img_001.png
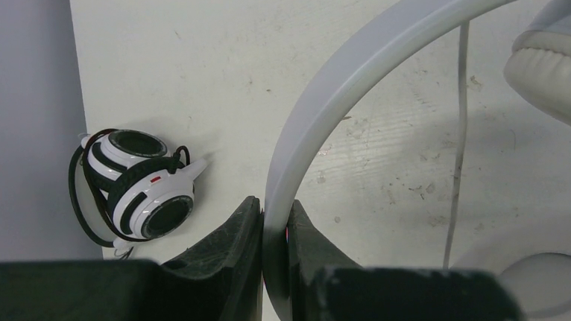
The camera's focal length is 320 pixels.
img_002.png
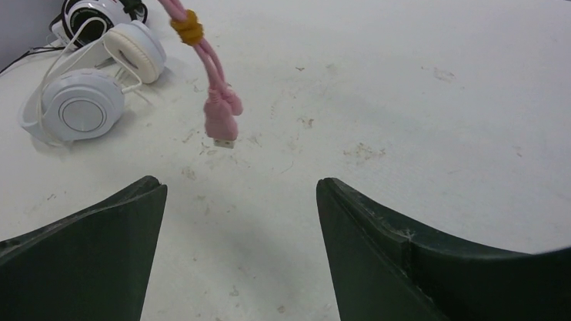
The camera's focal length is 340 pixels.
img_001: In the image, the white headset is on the right.
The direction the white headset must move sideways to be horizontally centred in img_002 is right.
